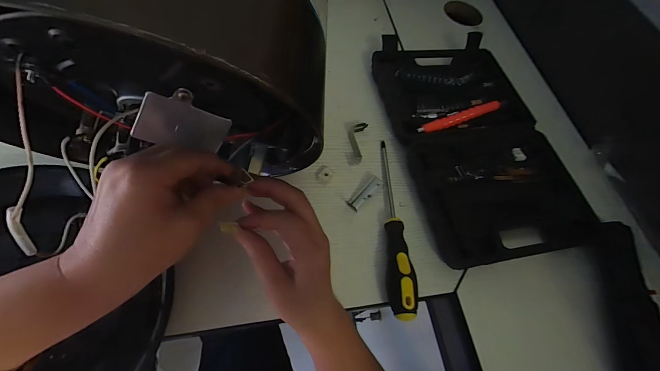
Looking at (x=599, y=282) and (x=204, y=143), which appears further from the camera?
(x=599, y=282)

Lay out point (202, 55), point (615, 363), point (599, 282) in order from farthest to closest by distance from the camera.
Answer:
point (599, 282), point (615, 363), point (202, 55)

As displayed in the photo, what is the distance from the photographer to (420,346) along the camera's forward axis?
1.644 ft

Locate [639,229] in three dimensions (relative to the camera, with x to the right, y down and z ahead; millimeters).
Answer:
(414, 59, 409)

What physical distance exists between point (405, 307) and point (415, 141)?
0.667ft

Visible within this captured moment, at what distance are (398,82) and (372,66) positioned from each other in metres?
0.052

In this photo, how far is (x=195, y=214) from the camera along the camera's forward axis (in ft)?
0.658

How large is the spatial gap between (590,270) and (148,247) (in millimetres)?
460

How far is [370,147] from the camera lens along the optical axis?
1.375 ft

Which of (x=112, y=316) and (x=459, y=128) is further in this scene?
(x=459, y=128)

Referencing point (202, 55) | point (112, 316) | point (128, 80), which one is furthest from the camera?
point (112, 316)

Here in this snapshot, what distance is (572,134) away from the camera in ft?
1.587

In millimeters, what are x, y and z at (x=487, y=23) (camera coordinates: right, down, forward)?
(331, -340, 641)

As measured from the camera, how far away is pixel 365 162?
0.405 meters

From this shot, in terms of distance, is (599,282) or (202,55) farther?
(599,282)

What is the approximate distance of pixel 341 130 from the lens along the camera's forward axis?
0.424 meters

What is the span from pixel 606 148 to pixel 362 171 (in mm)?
367

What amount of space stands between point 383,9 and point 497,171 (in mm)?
374

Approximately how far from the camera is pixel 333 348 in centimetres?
25.4

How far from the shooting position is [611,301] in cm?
34.7

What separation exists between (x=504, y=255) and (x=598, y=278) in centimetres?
12.8

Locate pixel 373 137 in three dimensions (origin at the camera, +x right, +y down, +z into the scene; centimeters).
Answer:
(6.0, -6.8, 42.6)

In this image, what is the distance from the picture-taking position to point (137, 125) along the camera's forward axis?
22.0 centimetres
